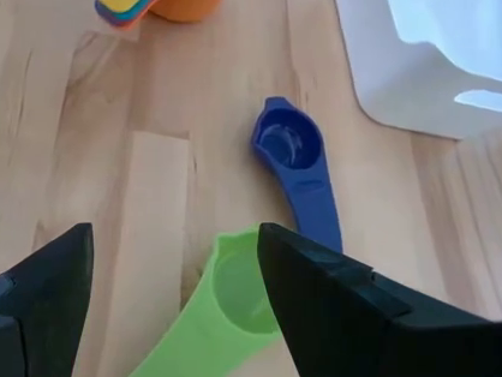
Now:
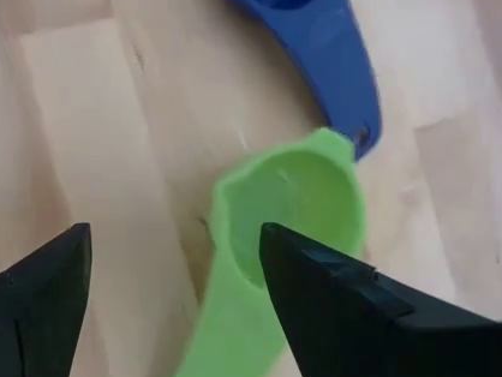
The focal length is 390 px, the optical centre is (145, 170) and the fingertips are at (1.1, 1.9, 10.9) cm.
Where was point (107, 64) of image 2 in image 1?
[175, 162]
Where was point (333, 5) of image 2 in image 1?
[320, 175]
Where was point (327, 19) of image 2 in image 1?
[314, 181]
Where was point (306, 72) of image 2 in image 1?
[293, 207]
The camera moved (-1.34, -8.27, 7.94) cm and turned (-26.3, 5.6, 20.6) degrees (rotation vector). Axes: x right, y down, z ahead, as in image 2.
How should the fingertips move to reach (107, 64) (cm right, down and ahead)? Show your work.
Same point in image 1: (175, 162)
Lens distortion: small
Corrected for the turn = (175, 162) rotated by (26.3, -5.6, -20.6) degrees = (98, -33)
Shift in y = -33 - 64 = -97 px
Pixels from centre = -33 - 170 = -203 px
Depth = (focal length * move down - pixels from centre * move ahead) / shift = (390 * (-8.27) - (-203) * 7.94) / (-97) = (-3225.3 - (-1611.82)) / (-97) = -1613.48 / (-97) = 16.6 cm
Right of the camera = (x - centre x) * depth / focal length = (107 - 145) * 16.6 / 390 = -1.6 cm
Down from the camera = (y - centre y) * depth / focal length = (64 - 170) * 16.6 / 390 = -4.5 cm
Offset = (right, down, depth) - fingertips = (-1.6, -4.5, 16.6) - (1.1, 1.9, 10.9) = (-2.7, -6.4, 5.7) cm
Between the fingers? no
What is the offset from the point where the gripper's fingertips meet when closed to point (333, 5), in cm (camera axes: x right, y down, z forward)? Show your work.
Same point in image 1: (320, 175)
Lens distortion: small
Corrected for the turn = (320, 175) rotated by (26.3, -5.6, -20.6) degrees = (253, -74)
Shift in x = 253 - 333 = -80 px
Pixels from centre = 253 - 145 = 108 px
Depth = (focal length * move right - pixels from centre * move ahead) / shift = (390 * (-1.34) - 108 * 7.94) / (-80) = (-522.6 - 857.52) / (-80) = -1380.12 / (-80) = 17.3 cm
Right of the camera = (x - centre x) * depth / focal length = (333 - 145) * 17.3 / 390 = 8.3 cm
Down from the camera = (y - centre y) * depth / focal length = (5 - 170) * 17.3 / 390 = -7.3 cm
Offset = (right, down, depth) - fingertips = (8.3, -7.3, 17.3) - (1.1, 1.9, 10.9) = (7.2, -9.2, 6.4) cm
Between the fingers? no
